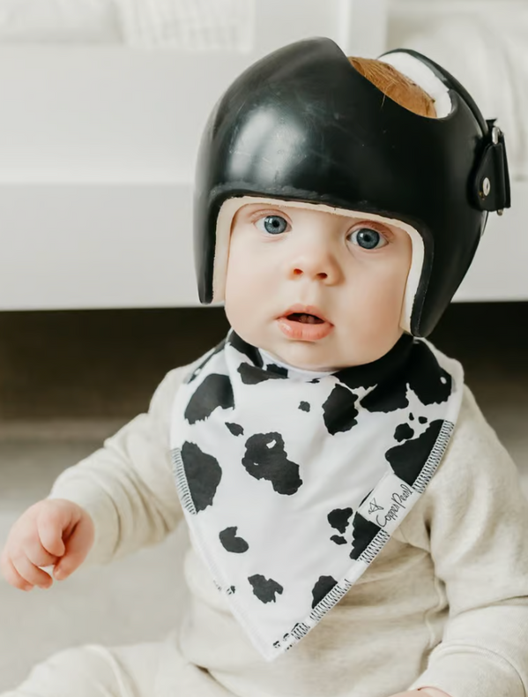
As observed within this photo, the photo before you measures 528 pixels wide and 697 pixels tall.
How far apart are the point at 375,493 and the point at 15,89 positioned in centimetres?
61

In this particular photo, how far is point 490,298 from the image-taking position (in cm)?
113

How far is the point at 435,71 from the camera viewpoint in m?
0.59

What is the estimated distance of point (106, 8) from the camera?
1067 millimetres

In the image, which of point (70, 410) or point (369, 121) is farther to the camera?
point (70, 410)

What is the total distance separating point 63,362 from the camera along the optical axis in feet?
4.80

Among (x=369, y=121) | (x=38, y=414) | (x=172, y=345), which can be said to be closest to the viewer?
(x=369, y=121)

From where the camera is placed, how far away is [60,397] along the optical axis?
133 centimetres

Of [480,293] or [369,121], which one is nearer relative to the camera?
[369,121]

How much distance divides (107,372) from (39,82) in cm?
50

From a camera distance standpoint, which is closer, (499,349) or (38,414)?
(38,414)

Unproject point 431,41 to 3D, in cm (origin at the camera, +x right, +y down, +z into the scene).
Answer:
(17, -31, 109)

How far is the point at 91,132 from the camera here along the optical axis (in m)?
1.04

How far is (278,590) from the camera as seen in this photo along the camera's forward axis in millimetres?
600

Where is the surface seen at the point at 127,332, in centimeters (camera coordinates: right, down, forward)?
(-21, -2, 161)

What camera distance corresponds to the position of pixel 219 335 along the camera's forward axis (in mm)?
1595

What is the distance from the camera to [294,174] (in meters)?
0.53

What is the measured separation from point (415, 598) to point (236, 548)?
0.11 metres

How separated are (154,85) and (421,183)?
0.56 metres

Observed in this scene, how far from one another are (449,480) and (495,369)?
3.03ft

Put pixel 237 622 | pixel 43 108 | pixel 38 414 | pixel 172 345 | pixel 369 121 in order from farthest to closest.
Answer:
1. pixel 172 345
2. pixel 38 414
3. pixel 43 108
4. pixel 237 622
5. pixel 369 121

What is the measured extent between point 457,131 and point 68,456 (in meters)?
0.71

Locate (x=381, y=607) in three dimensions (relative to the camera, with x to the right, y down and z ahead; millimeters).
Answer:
(69, 152, 627)
